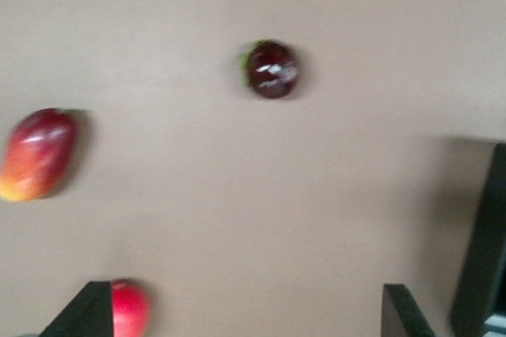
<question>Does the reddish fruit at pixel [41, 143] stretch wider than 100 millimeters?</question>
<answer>No</answer>
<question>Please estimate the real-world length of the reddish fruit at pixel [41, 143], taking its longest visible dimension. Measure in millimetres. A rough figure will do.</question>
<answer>Maybe 110 millimeters.</answer>
